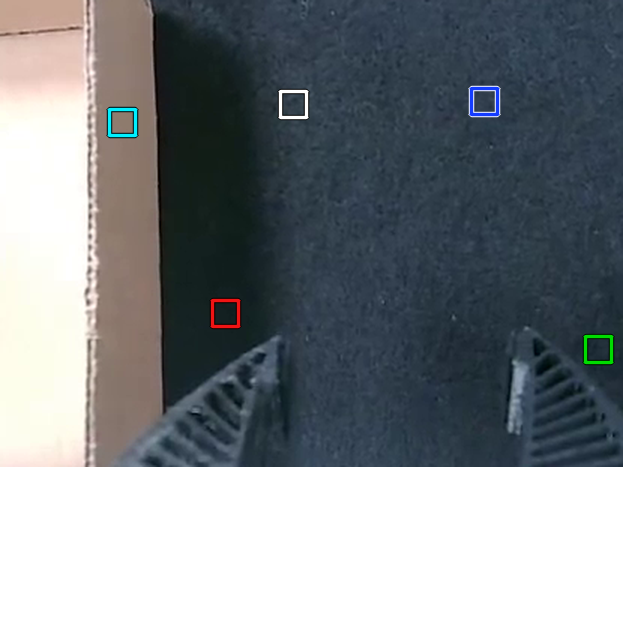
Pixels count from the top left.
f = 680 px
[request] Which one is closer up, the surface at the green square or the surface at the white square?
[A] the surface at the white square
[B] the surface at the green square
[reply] B
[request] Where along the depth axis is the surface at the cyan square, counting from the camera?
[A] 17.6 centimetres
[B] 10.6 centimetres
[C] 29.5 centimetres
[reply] A
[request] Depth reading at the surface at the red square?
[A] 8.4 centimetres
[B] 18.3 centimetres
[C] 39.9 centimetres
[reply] B
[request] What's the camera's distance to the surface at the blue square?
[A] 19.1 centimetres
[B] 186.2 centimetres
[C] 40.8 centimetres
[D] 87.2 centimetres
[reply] A
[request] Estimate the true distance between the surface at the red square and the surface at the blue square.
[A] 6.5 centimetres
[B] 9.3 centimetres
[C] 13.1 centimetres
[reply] B
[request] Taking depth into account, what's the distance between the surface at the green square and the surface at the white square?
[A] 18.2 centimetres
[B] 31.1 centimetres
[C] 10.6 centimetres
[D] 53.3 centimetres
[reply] C
